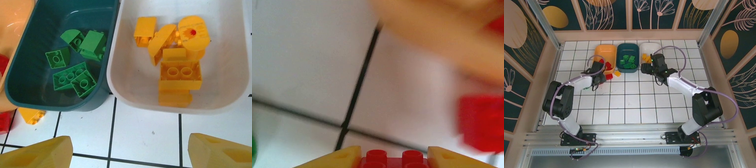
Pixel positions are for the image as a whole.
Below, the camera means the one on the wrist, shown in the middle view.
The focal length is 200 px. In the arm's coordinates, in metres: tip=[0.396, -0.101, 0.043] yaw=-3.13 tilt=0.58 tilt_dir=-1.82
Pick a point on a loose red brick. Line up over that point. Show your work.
Loose red brick: pixel (503, 122)
Going straight down, the gripper lands at: (392, 156)
Gap right in the picture ≈ 0.064 m
Gap up in the picture ≈ 0.015 m
Picture right, in the arm's axes = (cos(yaw), sin(yaw)) = (cos(-3.13), sin(-3.13)) = (-1.000, -0.012)
Picture up, in the arm's axes = (-sin(yaw), cos(yaw)) = (0.012, -1.000)
Move = gap right * picture right + gap up * picture up = 0.064 * (-1.000, -0.012) + 0.015 * (0.012, -1.000) = (-0.064, -0.016) m
Target = tip + move = (0.396, -0.101) + (-0.064, -0.016) = (0.332, -0.117) m
Distance to move = sqrt((-0.064)^2 + (-0.016)^2) = 0.066 m
Lined up before moving (within 0.02 m)? 0.066 >= 0.02, so no
